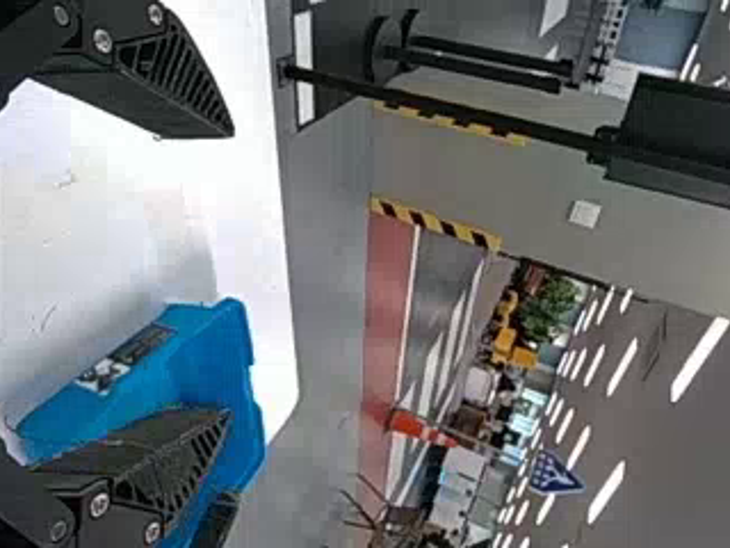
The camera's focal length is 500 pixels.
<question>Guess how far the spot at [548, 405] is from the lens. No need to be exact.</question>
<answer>Approx. 10.5 m</answer>
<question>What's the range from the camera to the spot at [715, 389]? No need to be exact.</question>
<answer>Approx. 3.9 m</answer>
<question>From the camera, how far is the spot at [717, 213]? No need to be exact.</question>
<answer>Approx. 2.0 m</answer>
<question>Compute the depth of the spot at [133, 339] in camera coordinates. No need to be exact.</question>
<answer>Approx. 0.5 m</answer>
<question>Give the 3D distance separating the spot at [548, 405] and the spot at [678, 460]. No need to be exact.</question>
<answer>Approx. 6.7 m</answer>
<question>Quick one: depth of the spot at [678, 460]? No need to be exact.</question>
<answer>Approx. 4.1 m</answer>
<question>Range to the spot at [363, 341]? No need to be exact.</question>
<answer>Approx. 3.7 m</answer>
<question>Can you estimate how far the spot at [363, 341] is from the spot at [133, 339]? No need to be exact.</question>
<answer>Approx. 3.3 m</answer>
